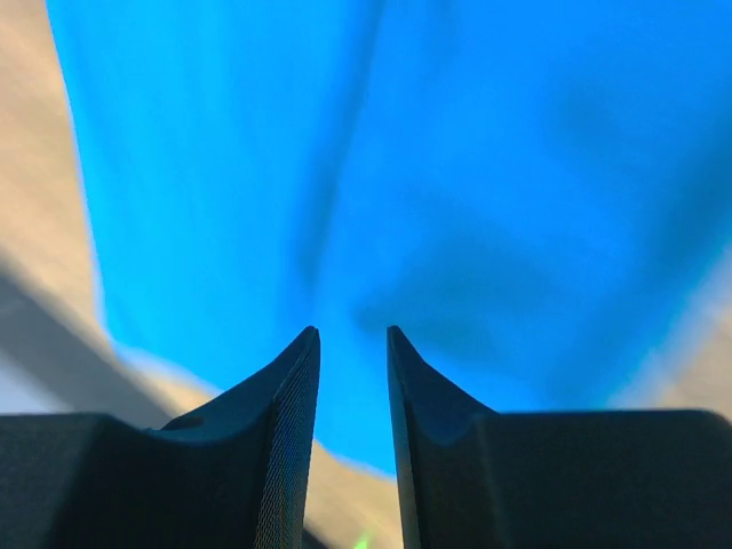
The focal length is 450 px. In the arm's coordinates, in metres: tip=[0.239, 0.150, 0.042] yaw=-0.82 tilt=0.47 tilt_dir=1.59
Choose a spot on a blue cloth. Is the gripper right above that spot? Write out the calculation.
Blue cloth: at (494, 177)
Spot straight below the gripper: (377, 296)
Offset right in the picture ~ 0.036 m
Offset up in the picture ~ 0.051 m
Picture right, in the arm's axes = (cos(yaw), sin(yaw)) = (cos(-0.82), sin(-0.82)) = (0.682, -0.731)
Picture up, in the arm's axes = (-sin(yaw), cos(yaw)) = (0.731, 0.682)
Move = offset right * picture right + offset up * picture up = 0.036 * (0.682, -0.731) + 0.051 * (0.731, 0.682) = (0.062, 0.008) m
Target = tip + move = (0.239, 0.150) + (0.062, 0.008) = (0.301, 0.158) m
Length of the move = sqrt(0.062**2 + 0.008**2) = 0.063 m
Lined up (within 0.02 m)? 0.063 >= 0.02, so no
